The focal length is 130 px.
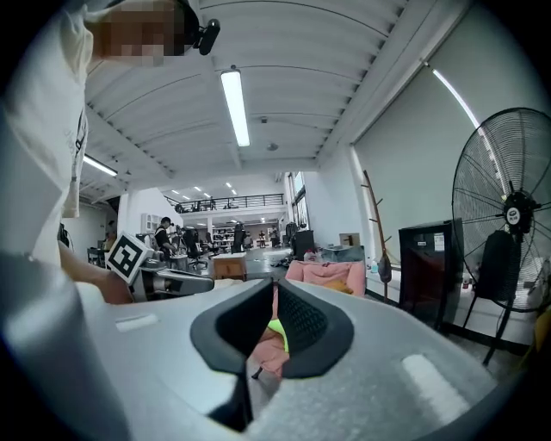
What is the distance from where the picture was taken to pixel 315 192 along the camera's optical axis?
3383mm

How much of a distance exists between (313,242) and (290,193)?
6.052ft

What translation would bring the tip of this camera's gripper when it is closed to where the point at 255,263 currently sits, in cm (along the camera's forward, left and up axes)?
(355.4, 57.1, -129.6)

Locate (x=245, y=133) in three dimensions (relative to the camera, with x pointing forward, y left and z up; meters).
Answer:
(1.642, 0.415, 1.180)

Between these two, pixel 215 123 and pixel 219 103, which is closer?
pixel 219 103

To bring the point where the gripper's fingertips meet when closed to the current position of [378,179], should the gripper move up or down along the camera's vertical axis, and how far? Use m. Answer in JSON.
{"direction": "up", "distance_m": 0.592}

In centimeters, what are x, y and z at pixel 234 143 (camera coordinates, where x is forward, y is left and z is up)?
(205.6, 71.0, 129.5)

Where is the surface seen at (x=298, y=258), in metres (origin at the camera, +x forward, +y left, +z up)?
(3.017, -0.559, -1.005)

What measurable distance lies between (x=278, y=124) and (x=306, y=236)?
8.033 feet

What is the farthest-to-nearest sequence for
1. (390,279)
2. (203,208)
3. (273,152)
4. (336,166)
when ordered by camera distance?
(203,208) → (273,152) → (336,166) → (390,279)

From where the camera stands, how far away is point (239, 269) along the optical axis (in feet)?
7.74

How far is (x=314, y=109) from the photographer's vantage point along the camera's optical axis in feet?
5.22

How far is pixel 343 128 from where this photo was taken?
1.75m

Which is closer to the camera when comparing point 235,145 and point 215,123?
point 215,123

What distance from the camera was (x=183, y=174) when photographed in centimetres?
279.4

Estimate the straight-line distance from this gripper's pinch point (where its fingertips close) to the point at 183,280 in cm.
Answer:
17.4

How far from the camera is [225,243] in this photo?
3889mm

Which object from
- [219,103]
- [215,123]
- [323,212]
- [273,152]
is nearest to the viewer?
[219,103]

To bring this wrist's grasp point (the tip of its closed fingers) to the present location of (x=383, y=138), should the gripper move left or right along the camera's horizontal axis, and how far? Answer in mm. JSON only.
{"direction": "right", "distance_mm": 1467}

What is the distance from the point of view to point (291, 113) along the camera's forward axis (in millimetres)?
1654

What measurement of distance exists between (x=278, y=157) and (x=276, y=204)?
1659 millimetres

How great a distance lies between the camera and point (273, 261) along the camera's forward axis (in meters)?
3.69

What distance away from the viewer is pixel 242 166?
2.87 metres

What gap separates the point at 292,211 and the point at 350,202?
91.31 inches

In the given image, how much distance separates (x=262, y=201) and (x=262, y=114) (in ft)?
9.08

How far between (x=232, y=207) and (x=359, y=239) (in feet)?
11.95

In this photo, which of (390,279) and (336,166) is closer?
(390,279)
